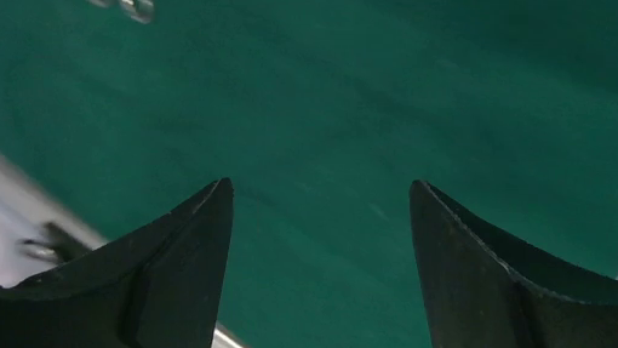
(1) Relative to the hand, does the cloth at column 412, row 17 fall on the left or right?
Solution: Right
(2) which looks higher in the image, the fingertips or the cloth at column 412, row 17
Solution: The cloth at column 412, row 17
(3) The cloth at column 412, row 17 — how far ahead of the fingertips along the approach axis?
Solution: Around 3 in
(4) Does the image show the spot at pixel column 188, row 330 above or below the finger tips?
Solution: Below
